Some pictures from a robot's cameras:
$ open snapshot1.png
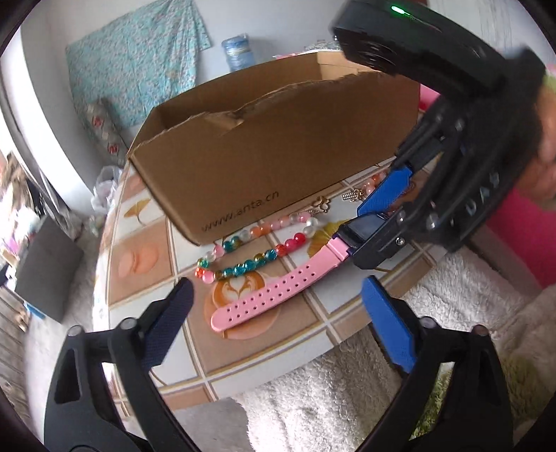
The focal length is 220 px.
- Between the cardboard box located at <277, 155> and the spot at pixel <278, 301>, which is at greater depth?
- The cardboard box located at <277, 155>.
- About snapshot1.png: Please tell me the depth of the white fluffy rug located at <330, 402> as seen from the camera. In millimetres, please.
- About 119 millimeters.
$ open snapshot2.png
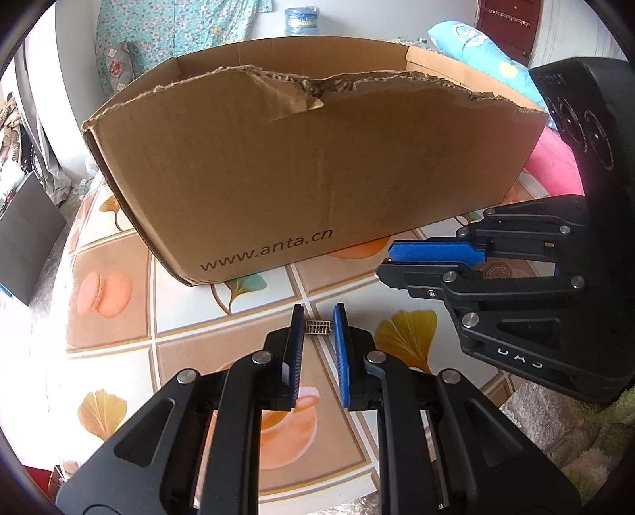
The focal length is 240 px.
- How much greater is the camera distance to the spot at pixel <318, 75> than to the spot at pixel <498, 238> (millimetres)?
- About 134 millimeters.
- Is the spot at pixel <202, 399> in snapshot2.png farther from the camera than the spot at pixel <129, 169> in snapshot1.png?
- No.
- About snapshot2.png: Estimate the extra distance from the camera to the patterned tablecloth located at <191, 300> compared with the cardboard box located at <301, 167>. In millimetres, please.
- About 38 millimeters.
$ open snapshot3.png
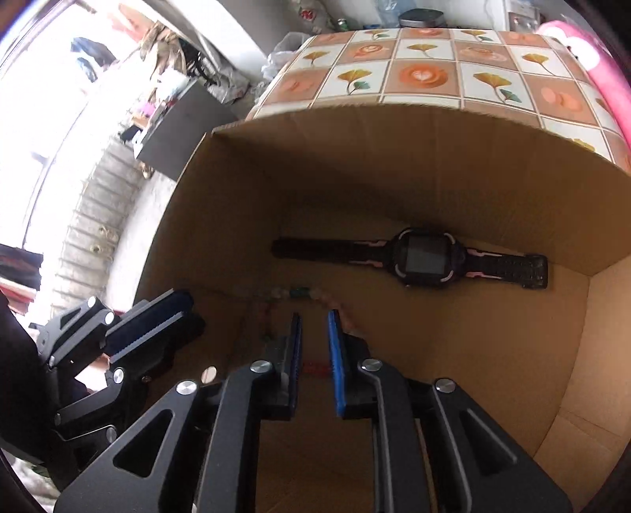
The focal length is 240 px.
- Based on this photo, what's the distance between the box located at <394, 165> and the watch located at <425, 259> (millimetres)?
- About 65 millimeters.
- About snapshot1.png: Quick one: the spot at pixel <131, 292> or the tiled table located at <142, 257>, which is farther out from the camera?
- The tiled table located at <142, 257>.
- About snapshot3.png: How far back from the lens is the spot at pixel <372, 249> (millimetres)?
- About 180 millimeters.
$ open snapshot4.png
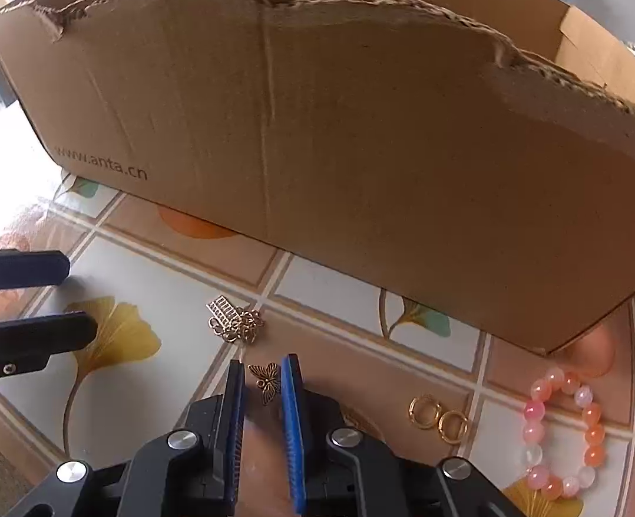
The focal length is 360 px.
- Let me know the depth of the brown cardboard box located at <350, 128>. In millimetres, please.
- About 94 millimeters.
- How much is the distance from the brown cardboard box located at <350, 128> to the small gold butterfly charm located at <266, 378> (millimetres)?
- About 89 millimeters.
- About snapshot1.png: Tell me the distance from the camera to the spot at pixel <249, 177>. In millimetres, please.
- About 171 millimeters.
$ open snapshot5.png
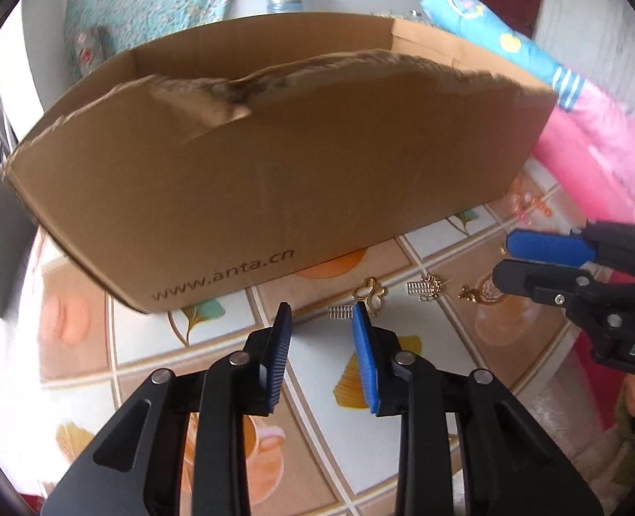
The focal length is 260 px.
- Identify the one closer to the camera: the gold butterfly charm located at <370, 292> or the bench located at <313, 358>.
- The bench.
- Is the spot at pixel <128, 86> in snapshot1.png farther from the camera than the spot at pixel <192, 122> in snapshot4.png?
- Yes.
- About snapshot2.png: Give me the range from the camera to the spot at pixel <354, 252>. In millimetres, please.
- About 158 millimeters.
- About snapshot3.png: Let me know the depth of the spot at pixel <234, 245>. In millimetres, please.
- About 189 millimeters.
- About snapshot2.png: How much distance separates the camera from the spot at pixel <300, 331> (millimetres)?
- About 98 millimeters.
